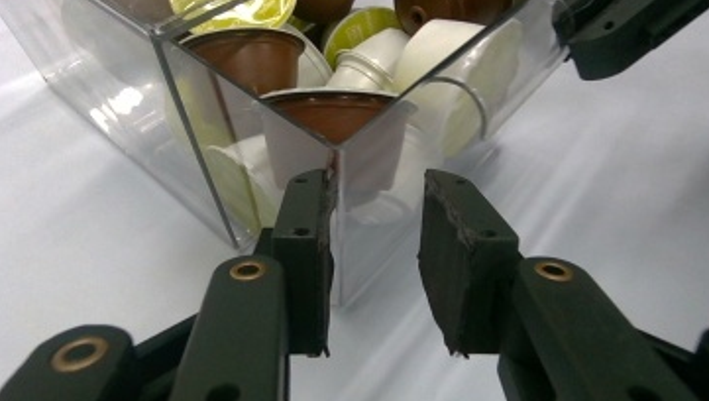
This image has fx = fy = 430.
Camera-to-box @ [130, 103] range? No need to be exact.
17 centimeters.
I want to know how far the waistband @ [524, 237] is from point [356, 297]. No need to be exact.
Not found.
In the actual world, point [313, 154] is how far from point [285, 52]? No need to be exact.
9 centimeters.
